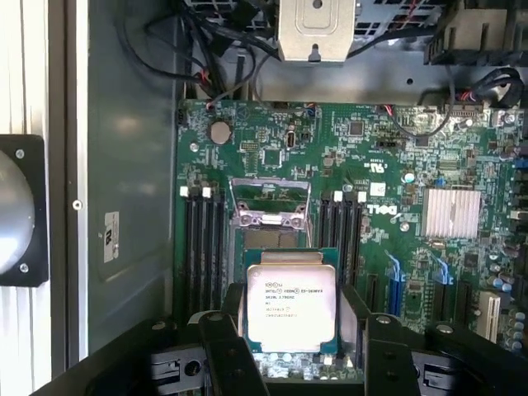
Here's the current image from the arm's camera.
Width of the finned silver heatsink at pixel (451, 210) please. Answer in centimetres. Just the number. 4.6
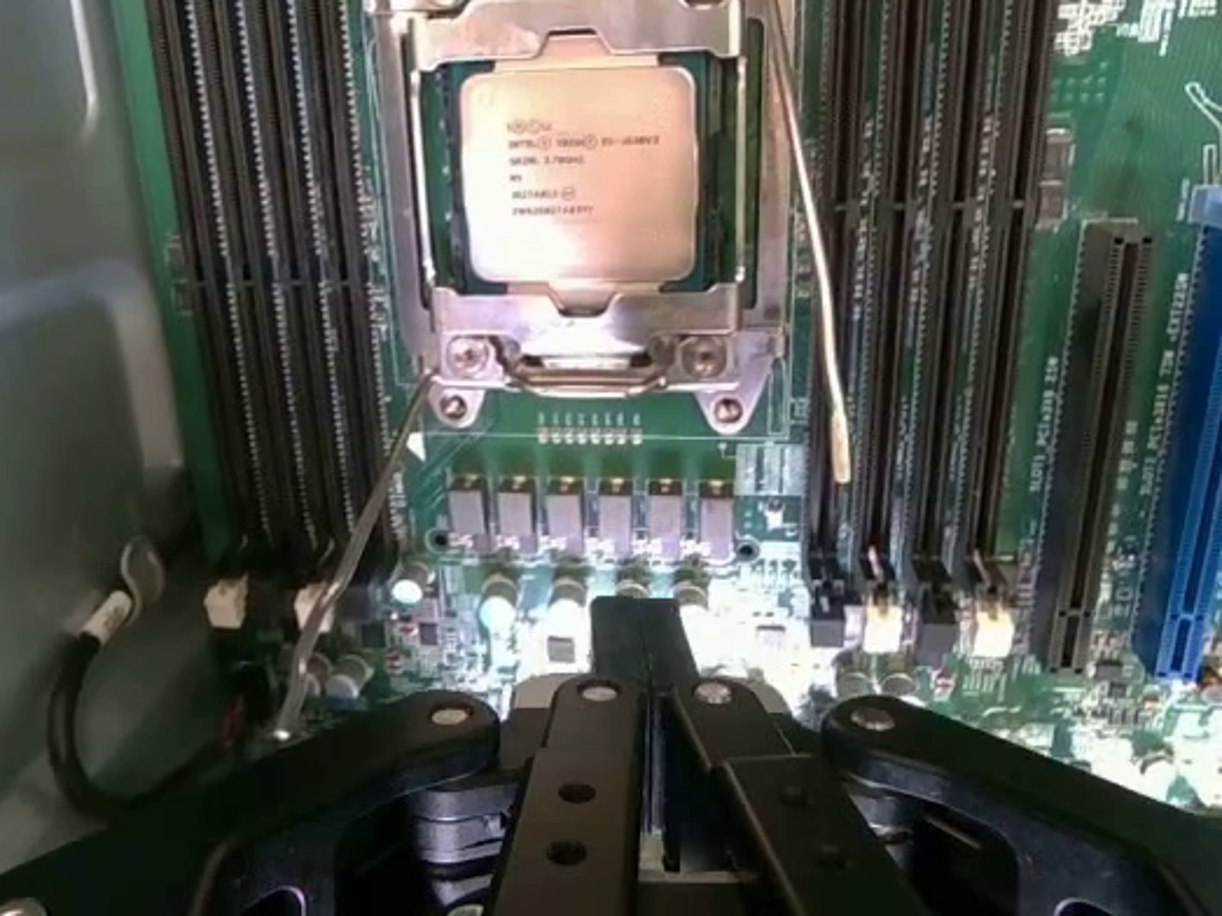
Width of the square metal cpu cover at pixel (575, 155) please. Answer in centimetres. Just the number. 4.3
